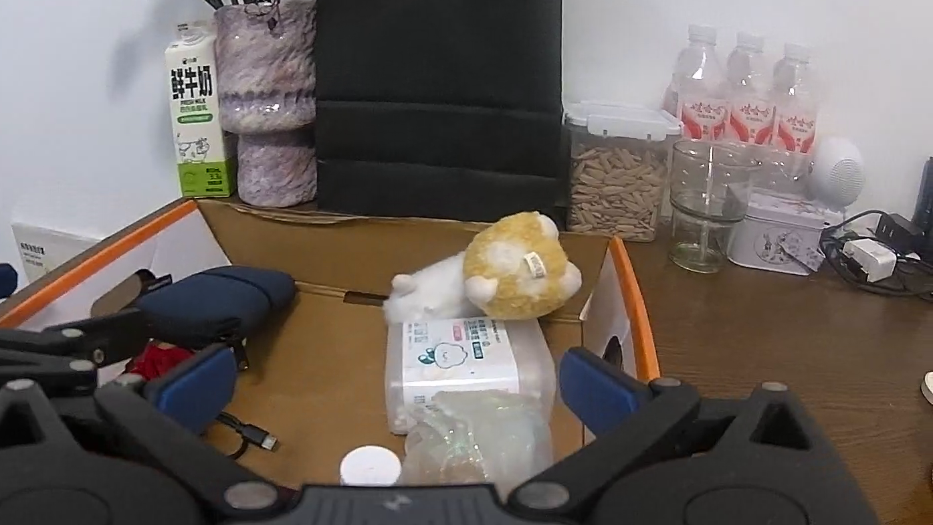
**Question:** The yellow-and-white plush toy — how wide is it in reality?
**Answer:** 0.054m.

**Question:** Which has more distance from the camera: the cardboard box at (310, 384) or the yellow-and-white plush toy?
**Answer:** The cardboard box.

